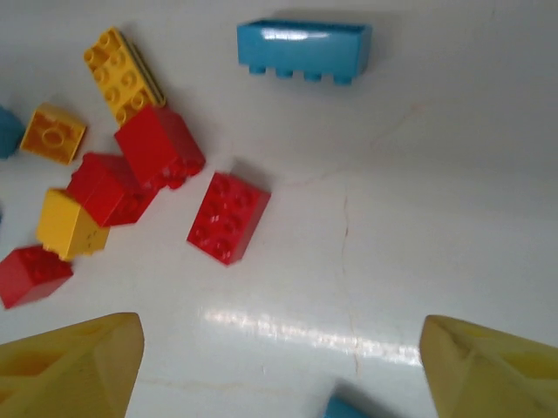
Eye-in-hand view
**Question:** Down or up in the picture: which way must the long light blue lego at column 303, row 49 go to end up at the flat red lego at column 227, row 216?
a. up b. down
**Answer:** b

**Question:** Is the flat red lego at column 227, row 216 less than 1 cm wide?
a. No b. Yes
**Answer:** a

